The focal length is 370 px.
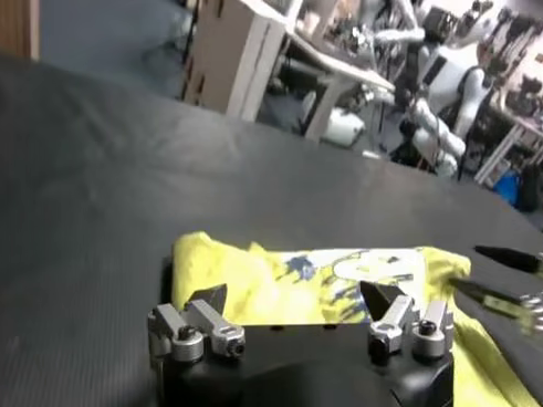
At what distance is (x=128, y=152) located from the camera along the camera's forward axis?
0.437 meters

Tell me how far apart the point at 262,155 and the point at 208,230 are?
9.25 inches

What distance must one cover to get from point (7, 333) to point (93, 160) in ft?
0.707

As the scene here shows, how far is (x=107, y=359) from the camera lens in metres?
0.233

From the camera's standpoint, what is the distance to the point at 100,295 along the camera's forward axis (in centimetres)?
26.8

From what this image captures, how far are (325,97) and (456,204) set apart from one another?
3.081 ft

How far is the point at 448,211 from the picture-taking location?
72.3 cm

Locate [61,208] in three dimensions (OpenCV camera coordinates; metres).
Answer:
(-0.184, 0.004, 0.323)

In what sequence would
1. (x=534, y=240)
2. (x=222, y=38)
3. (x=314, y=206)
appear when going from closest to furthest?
(x=314, y=206) → (x=534, y=240) → (x=222, y=38)

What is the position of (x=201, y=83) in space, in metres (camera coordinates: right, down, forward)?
(-0.279, -0.481, 1.469)

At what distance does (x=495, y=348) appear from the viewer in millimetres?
376

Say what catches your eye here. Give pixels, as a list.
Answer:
- shirt [292,290]

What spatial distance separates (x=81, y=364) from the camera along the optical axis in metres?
0.225

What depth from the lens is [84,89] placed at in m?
0.519

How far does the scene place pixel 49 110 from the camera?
0.440m

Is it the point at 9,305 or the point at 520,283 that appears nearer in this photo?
the point at 9,305

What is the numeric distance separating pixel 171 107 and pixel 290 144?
215 mm

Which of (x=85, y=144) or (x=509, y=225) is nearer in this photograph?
(x=85, y=144)
